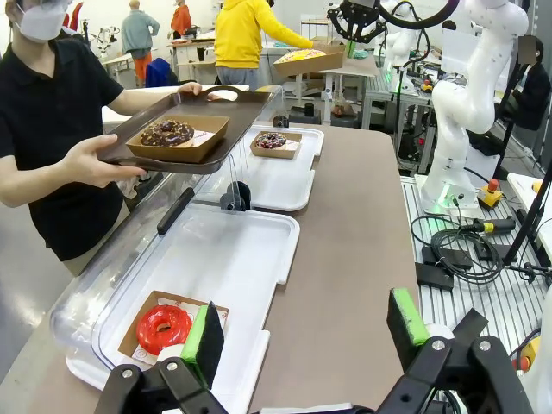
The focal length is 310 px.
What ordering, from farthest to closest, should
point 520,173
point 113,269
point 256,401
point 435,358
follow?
point 520,173 > point 256,401 > point 113,269 > point 435,358

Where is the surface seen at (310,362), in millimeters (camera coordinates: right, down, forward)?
(53, 226, 429)

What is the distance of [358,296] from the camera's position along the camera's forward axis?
527mm

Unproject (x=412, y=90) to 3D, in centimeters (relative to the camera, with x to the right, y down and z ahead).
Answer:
(110.6, -97.7, 222.0)

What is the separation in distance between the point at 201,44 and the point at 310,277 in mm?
4223

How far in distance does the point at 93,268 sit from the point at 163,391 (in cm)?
34.1

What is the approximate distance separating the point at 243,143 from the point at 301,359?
2.385ft

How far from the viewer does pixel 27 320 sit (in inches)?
52.76

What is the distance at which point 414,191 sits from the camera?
104.0 centimetres

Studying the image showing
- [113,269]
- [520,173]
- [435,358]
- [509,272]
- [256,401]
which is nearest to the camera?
[435,358]

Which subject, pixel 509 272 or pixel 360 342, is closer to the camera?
pixel 360 342

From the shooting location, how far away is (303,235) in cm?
65.7

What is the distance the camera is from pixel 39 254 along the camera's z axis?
176.9 centimetres

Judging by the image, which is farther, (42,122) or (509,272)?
(509,272)

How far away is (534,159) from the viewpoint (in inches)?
108.06

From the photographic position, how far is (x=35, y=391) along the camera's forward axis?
0.341m

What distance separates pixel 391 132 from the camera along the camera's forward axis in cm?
292.0

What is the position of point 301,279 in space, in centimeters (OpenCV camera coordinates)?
(4.8, 12.4, 55.9)

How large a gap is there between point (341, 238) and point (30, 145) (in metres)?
0.705

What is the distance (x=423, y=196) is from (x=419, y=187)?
0.056 meters

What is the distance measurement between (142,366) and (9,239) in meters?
2.463

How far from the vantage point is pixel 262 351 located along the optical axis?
42.0 centimetres

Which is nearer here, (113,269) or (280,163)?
(113,269)
